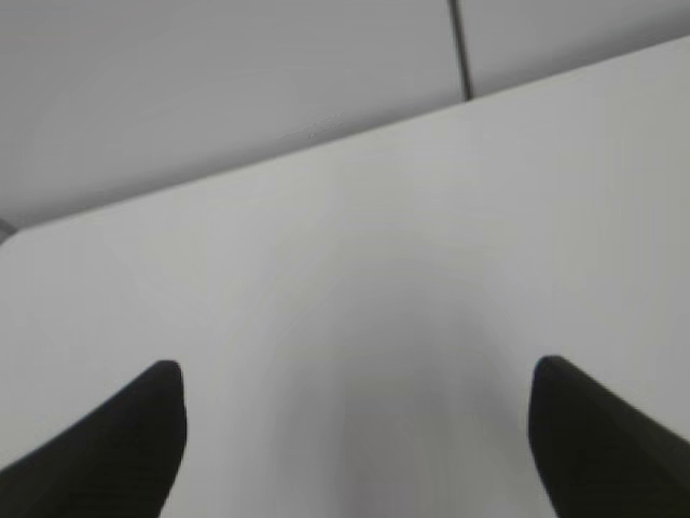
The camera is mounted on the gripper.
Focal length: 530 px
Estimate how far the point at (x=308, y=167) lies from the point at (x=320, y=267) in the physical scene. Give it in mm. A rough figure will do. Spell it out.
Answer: ninety-three millimetres
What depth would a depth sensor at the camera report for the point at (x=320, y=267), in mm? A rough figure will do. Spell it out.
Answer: three hundred thirty-two millimetres
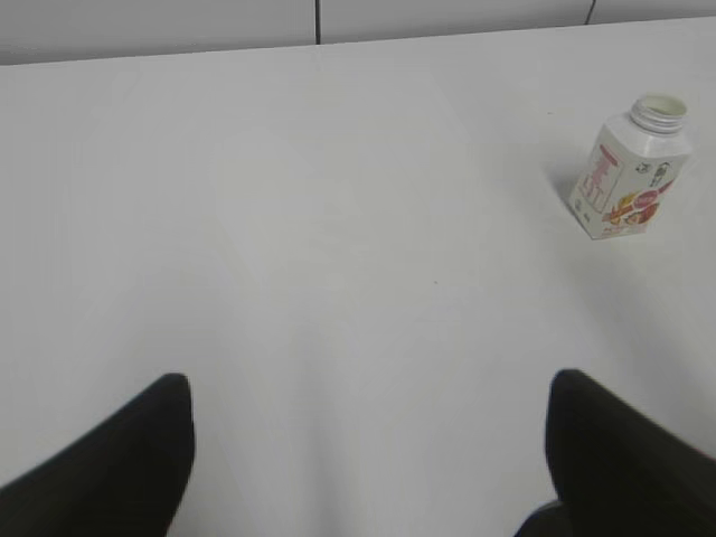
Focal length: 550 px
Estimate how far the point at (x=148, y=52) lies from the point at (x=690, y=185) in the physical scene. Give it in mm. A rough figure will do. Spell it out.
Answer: five hundred fifty-five millimetres
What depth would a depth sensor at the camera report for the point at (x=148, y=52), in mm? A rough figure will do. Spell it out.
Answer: six hundred ten millimetres
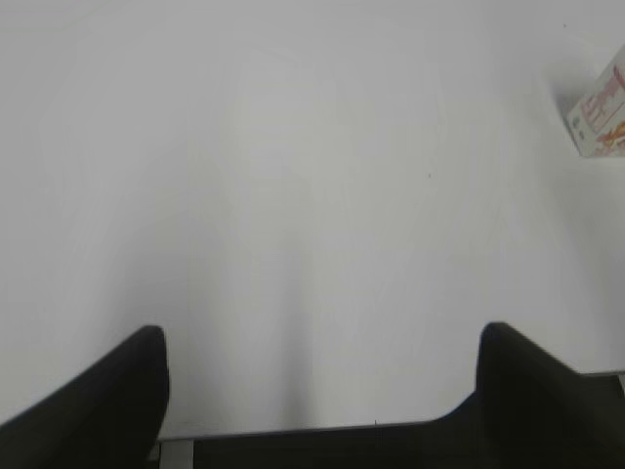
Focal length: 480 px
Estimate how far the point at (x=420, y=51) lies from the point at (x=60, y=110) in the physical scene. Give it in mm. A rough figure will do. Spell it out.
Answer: three hundred twenty-one millimetres
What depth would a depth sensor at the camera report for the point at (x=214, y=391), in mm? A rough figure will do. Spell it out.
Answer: two hundred eighty-five millimetres
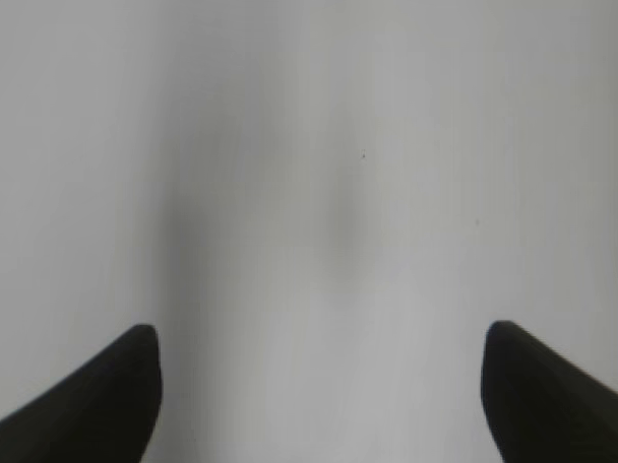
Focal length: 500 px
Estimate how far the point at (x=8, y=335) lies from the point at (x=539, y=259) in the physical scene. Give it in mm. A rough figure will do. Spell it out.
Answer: three hundred fifteen millimetres
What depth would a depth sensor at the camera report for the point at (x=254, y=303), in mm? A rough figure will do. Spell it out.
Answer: two hundred ninety millimetres
